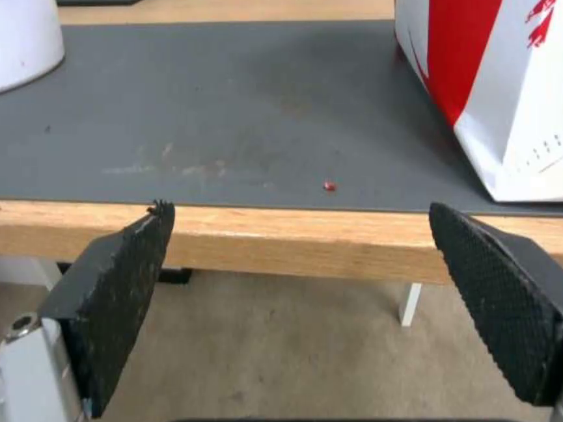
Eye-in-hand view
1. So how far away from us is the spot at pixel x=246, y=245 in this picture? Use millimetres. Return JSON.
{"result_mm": 218}
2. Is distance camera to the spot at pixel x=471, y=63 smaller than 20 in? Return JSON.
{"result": true}
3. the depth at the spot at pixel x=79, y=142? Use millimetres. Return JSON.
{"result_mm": 277}
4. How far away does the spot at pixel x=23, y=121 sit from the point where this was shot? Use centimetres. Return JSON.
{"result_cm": 30.6}
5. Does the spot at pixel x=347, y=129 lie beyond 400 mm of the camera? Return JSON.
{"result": false}
